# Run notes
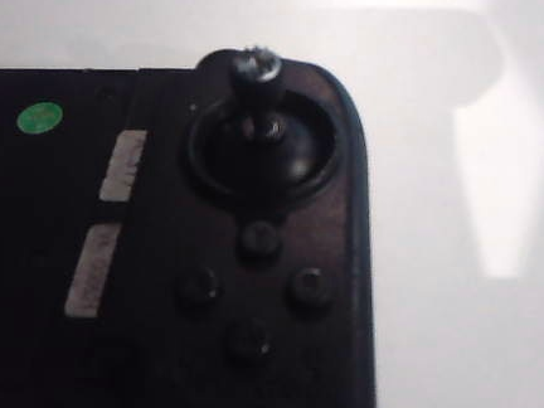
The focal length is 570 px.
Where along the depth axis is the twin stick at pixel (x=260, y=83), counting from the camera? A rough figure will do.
4 in
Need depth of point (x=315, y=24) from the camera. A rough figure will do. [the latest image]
7 in
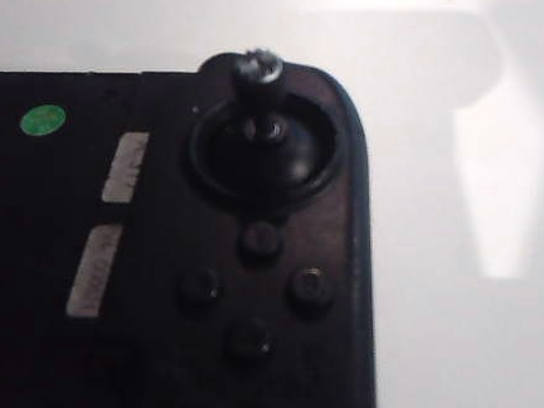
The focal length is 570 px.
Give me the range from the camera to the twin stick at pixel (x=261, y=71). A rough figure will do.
4 in
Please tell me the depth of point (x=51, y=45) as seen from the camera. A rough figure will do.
7 in
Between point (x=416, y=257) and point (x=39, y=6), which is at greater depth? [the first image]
point (x=39, y=6)
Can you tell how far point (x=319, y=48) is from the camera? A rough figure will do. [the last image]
7 in
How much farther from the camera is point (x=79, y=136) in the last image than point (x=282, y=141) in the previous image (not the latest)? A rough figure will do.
1 in
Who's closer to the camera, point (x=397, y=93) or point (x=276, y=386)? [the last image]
point (x=276, y=386)
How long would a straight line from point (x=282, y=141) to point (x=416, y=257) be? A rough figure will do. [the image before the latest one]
2 in
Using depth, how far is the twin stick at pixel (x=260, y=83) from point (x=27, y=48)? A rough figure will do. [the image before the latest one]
5 in
